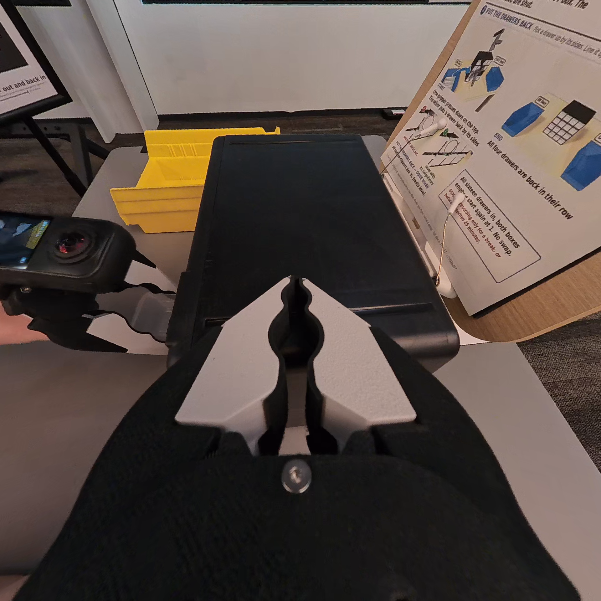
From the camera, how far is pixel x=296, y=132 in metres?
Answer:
About 2.37 m.
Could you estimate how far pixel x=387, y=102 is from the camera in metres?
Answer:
About 2.58 m.
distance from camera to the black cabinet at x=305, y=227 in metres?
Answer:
About 0.19 m.
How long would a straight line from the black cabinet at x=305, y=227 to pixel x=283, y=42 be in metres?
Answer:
About 2.89 m.
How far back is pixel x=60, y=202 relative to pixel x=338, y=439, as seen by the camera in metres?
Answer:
About 1.63 m.
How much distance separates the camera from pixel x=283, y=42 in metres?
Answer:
About 2.14 m.
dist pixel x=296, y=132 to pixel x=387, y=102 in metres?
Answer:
About 1.05 m.
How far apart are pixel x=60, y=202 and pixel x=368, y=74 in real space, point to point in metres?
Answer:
About 2.78 m.
